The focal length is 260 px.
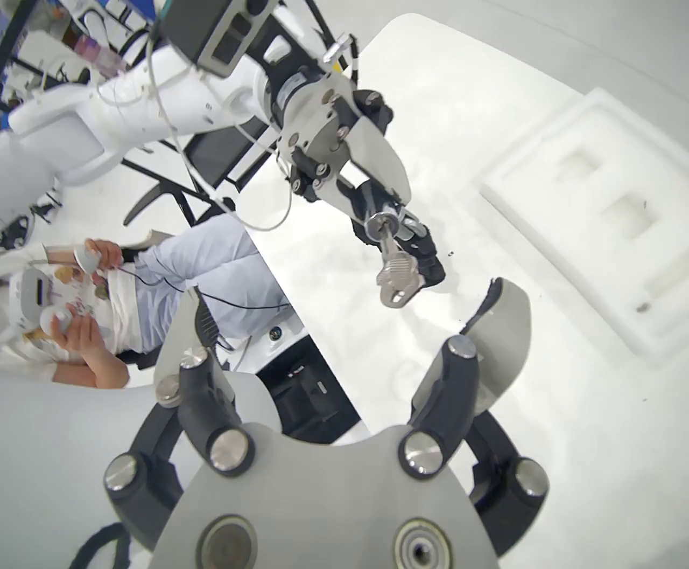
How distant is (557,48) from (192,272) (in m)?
1.592

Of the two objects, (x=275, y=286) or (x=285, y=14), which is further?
(x=275, y=286)

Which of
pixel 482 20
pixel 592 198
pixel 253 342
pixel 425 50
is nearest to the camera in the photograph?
pixel 592 198

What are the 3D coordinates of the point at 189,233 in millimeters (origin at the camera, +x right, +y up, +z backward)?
(-457, 127, -796)

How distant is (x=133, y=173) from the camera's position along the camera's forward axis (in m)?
2.186

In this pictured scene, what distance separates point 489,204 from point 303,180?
0.342 meters

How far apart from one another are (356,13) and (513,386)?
6.416 feet

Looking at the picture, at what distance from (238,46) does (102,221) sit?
9.947 feet

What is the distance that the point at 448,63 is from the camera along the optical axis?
46.3 centimetres

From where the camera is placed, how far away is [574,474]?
0.982 ft

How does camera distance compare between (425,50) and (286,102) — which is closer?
(286,102)

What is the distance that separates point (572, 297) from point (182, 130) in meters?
0.557

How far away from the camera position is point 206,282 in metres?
0.739

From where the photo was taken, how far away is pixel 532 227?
1.119 ft

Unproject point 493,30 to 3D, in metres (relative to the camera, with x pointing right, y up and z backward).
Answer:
(0.694, 1.063, -1.013)

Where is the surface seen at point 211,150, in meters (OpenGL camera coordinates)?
(-0.546, 0.545, -1.108)

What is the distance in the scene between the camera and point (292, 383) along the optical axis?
2.891 feet

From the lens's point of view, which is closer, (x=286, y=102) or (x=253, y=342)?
(x=286, y=102)

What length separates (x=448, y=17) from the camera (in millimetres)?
1119

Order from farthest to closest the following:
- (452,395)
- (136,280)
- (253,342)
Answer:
(253,342) > (136,280) > (452,395)

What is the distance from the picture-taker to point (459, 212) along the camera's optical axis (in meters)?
0.421

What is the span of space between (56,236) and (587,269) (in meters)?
4.368

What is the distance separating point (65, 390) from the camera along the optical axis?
267 millimetres
